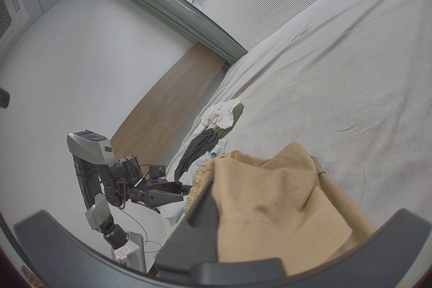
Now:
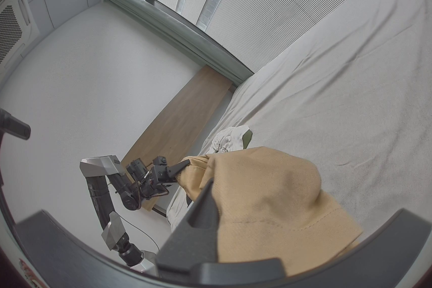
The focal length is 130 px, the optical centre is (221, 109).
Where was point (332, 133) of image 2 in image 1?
[331, 97]
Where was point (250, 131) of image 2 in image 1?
[241, 104]
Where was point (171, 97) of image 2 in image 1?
[162, 75]
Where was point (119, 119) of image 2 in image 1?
[108, 98]
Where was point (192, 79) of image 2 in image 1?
[184, 57]
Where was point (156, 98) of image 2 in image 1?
[146, 75]
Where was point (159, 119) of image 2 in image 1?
[149, 97]
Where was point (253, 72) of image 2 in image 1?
[247, 51]
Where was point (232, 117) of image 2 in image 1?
[224, 93]
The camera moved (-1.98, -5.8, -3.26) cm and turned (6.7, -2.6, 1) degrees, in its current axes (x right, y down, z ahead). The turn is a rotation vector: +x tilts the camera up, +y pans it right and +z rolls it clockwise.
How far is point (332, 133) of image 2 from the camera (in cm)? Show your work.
In image 1: (331, 97)
Lens distortion: too large to triangulate
Depth by eye: about 24.3 cm
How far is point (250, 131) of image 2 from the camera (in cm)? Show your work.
In image 1: (241, 104)
Lens distortion: small
Without the rotation = (241, 104) rotated by (-6.7, 2.6, -1) degrees = (247, 119)
Disparity in y = 119 - 131 = -12 px
Pixels from centre = 119 - 109 = 10 px
Depth = (focal length * move down - pixels from centre * move ahead) / disparity = (130 * (-5.8) - 10 * (-3.26)) / (-12) = (-754 - (-32.6)) / (-12) = -721.4 / (-12) = 60.1 cm
